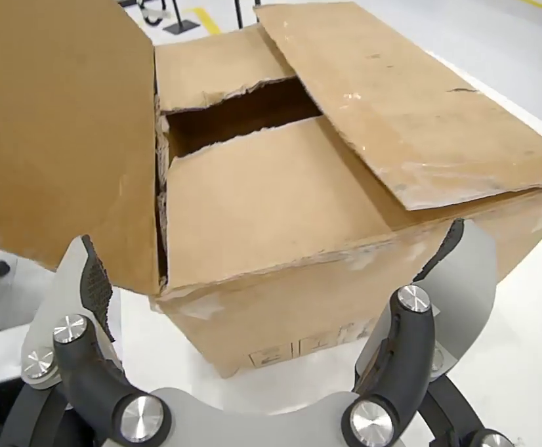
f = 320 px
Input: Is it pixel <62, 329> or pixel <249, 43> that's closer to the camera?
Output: Pixel <62, 329>.
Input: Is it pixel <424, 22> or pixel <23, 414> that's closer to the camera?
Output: Pixel <23, 414>.
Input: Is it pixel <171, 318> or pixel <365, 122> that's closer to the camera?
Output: Pixel <171, 318>.
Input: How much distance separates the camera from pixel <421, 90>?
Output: 21.9 cm.
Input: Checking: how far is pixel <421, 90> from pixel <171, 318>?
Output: 22.4 cm.
